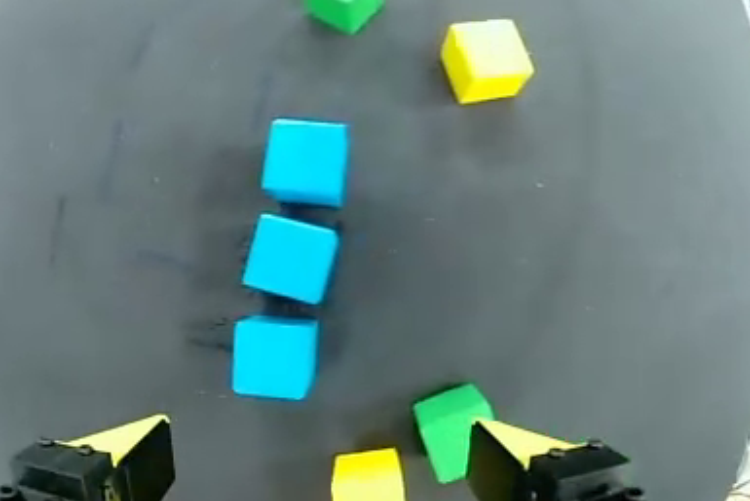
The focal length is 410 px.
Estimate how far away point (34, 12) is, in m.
0.215
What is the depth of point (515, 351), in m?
0.179
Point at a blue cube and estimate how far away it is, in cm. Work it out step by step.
Pixel: (306, 153)
Opposite edges: (265, 157), (346, 166)
Size in pixels = sqrt((346 - 265)^2 + (166 - 157)^2) = 81 px
True size: about 3.3 cm
Distance from the camera = focal length * true size / size in pixels = 410 * 3.3 / 81 = 16.7 cm
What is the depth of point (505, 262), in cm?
18.0
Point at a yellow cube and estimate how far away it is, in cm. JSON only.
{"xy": [367, 484], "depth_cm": 15.8}
